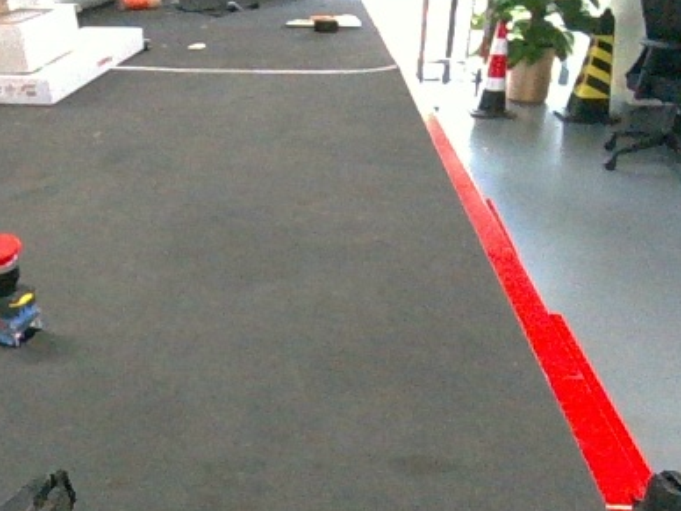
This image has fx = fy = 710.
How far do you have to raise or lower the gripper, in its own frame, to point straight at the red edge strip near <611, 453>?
8.6in down
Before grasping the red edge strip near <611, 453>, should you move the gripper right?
yes
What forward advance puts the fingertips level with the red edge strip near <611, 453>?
approximately 10.7in
